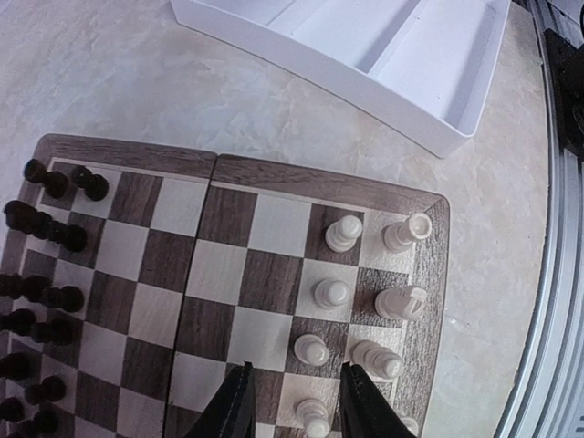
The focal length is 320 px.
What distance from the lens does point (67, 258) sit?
0.161 m

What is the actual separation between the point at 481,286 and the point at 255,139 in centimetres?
18.7

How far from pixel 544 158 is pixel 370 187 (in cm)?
19.5

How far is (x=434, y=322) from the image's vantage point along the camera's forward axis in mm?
165

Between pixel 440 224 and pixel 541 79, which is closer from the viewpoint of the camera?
pixel 440 224

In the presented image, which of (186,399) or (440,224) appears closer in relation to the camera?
(186,399)

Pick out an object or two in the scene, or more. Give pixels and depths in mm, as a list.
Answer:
- cream pawn [313, 417]: 128 mm

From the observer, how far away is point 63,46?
9.19 inches

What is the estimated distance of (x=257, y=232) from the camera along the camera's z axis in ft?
0.561

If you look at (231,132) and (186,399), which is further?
(231,132)

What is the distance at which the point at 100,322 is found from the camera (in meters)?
0.153

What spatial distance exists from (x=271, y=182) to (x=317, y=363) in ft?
0.327

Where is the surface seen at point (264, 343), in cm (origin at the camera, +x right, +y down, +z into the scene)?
(-1.5, 6.3, 15.6)

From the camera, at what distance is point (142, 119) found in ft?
0.701

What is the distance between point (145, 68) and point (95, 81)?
48mm

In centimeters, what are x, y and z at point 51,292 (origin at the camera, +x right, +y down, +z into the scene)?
(-12.6, 3.8, 13.2)

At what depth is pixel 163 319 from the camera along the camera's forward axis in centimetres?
15.6

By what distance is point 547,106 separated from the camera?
247 mm
